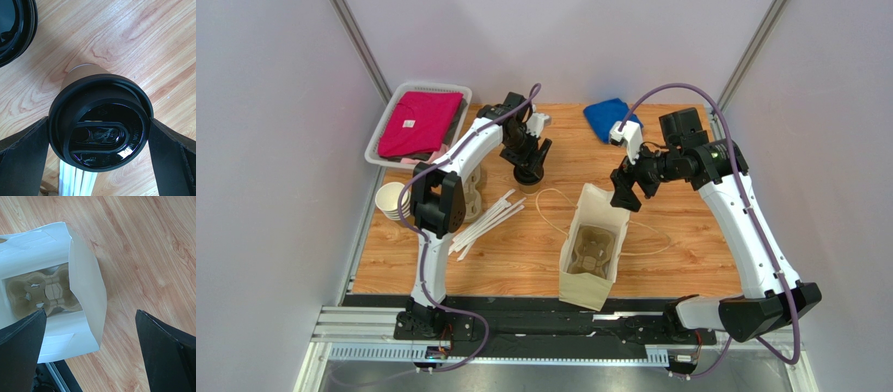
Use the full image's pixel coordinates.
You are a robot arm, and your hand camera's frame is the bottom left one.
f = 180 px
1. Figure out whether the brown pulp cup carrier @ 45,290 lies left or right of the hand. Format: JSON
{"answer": "left"}
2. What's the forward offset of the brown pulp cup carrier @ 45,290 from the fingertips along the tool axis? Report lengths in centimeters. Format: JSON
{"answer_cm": 18}
